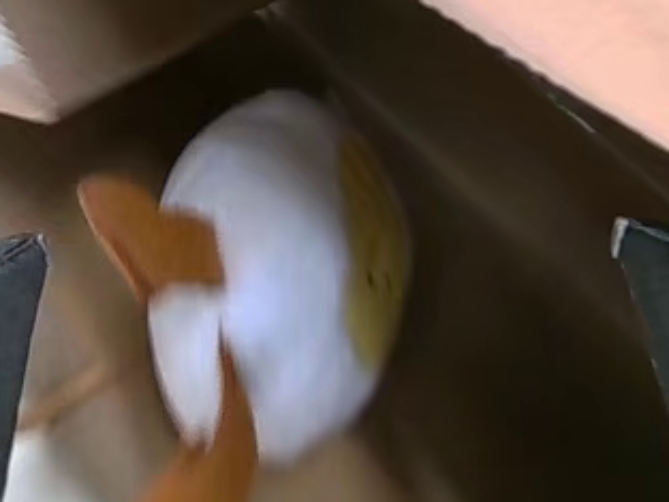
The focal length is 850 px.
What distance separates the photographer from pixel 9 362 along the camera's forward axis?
3.50 inches

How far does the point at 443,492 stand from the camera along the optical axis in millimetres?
204

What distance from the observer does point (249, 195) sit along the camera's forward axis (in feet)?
0.58

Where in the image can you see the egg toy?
(278, 276)

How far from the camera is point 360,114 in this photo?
22.9cm

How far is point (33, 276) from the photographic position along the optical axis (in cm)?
9.8

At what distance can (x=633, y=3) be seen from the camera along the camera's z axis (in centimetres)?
11.3
